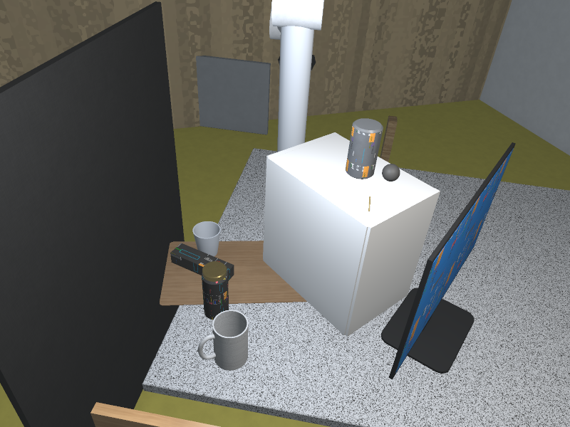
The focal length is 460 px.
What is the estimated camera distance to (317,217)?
101.5cm

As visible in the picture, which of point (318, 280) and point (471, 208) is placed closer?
point (471, 208)

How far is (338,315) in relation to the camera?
1087 mm

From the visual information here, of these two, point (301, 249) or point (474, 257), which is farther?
point (474, 257)

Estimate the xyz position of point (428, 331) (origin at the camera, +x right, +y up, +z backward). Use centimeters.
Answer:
(34.8, -28.6, -111.2)

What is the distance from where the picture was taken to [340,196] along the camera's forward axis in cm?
97.6

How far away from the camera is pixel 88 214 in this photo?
1.288m

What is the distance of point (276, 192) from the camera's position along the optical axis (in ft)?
3.645

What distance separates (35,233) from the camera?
1.069m

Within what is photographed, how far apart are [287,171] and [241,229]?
406 millimetres

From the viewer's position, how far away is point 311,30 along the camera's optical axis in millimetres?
1095

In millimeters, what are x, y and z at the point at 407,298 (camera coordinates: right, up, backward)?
(318, -222, -1194)

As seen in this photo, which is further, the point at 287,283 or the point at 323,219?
the point at 287,283

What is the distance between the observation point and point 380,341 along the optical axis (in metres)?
1.090

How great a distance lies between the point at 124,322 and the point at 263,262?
26.32 inches

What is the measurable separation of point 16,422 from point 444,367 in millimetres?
1656

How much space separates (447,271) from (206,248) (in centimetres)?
63.3
